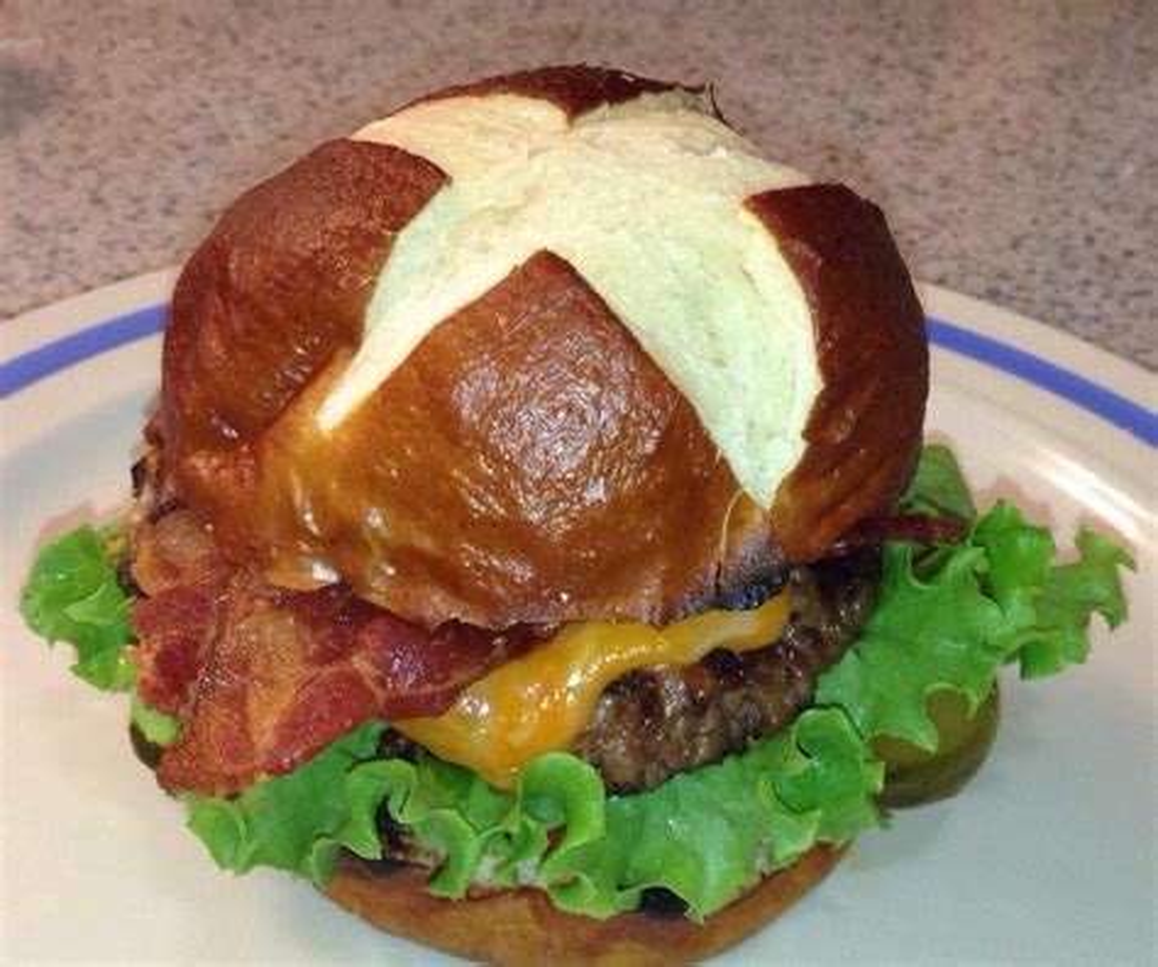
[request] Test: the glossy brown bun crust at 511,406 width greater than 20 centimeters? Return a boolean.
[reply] false
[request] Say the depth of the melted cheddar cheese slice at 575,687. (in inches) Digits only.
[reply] 14
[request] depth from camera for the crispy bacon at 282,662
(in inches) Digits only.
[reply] 14
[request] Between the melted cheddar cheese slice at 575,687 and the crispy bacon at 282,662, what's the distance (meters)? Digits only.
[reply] 0.04
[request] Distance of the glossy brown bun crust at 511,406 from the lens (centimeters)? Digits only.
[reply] 34
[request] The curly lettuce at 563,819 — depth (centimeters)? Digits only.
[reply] 36
